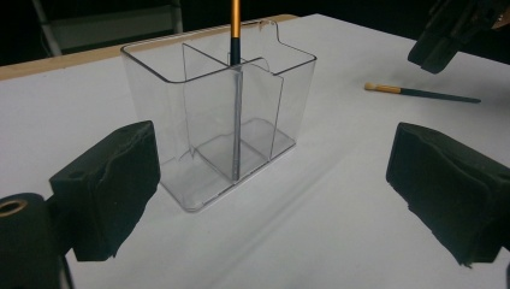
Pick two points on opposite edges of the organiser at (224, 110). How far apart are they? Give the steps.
Real span ≈ 11.7 cm
Edges: (212, 29), (248, 176)
Span in pixels = sqrt((248 - 212)^2 + (176 - 29)^2) = 151 px
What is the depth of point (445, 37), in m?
0.309
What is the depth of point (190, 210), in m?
0.184
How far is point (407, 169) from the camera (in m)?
0.084
